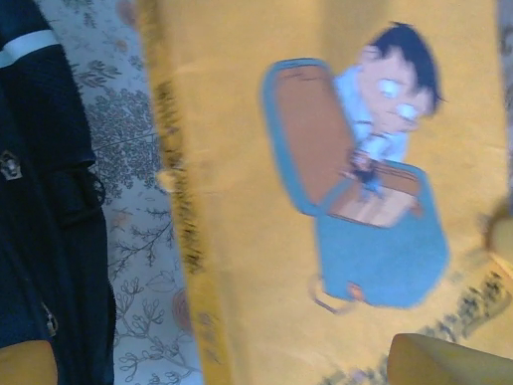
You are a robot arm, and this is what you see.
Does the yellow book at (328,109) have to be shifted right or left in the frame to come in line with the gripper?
left
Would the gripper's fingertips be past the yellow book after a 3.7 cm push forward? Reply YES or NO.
NO
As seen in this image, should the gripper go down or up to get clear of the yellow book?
down
